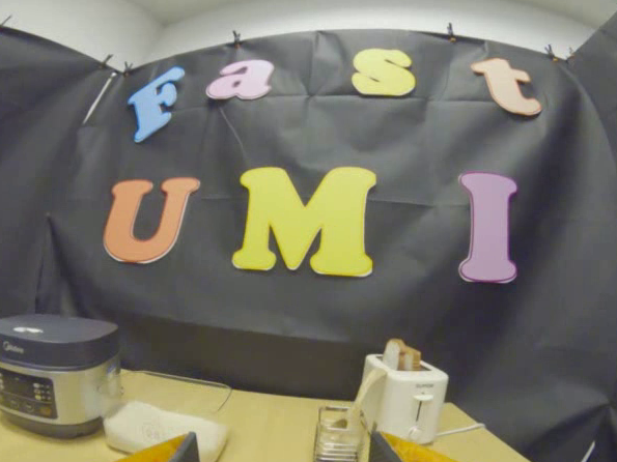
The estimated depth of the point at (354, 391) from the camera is 74.9cm.
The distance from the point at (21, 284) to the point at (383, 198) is 110.1cm.
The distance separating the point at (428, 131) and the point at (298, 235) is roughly 50.1cm.
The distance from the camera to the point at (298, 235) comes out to 85.7cm.
